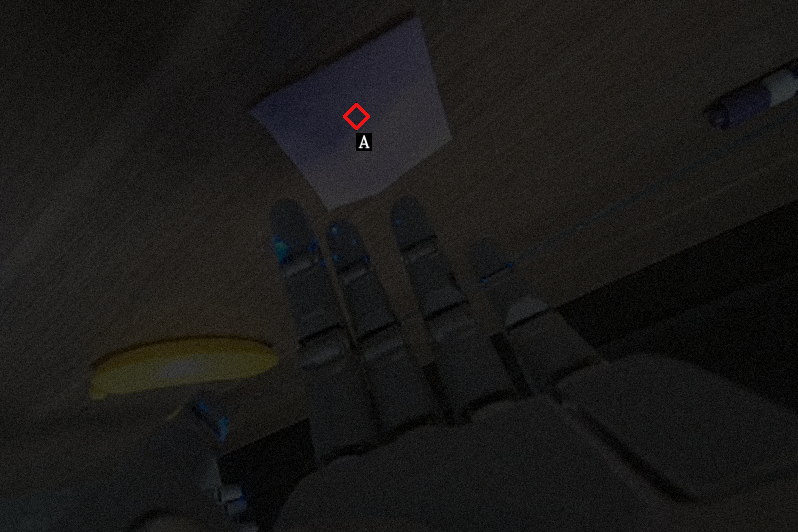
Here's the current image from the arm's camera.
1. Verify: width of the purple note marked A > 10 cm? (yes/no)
no
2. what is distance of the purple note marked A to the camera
20.3 cm, roughly.
